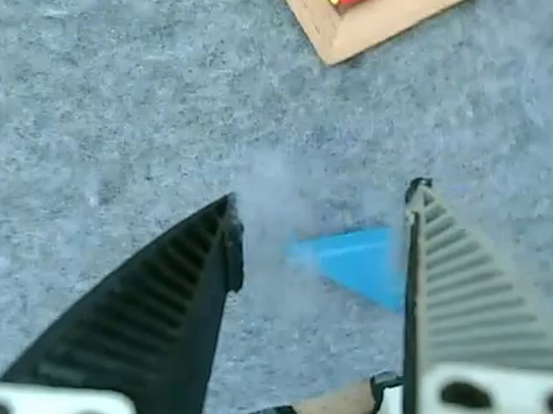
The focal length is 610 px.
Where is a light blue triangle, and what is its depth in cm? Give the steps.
Position in the image: (360, 259)
Edge pixels: (342, 285), (369, 228)
Apparent size = √((369 - 342)² + (285 - 228)²) = 63 px
Actual size ≈ 2.1 cm
Distance from the camera = focal length · actual size / apparent size = 610 · 2.1 / 63 = 20.3 cm
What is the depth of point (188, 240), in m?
0.11
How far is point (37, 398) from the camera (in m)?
0.07
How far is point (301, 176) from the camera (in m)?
0.19
